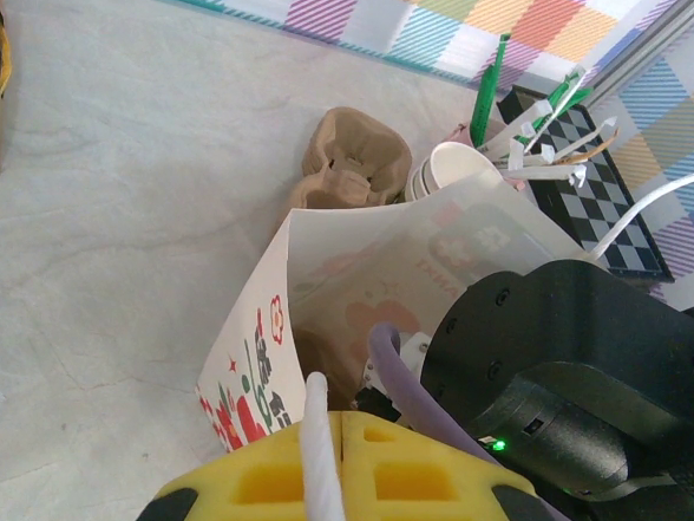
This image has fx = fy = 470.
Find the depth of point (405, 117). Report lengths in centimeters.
roughly 67.3 cm
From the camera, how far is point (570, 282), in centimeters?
roughly 13.1 cm
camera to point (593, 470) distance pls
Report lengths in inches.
roughly 5.4 in
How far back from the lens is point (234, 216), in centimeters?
roughly 46.9 cm
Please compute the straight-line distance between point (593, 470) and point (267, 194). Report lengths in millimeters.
roughly 419 mm
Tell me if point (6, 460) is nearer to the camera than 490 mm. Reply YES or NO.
YES
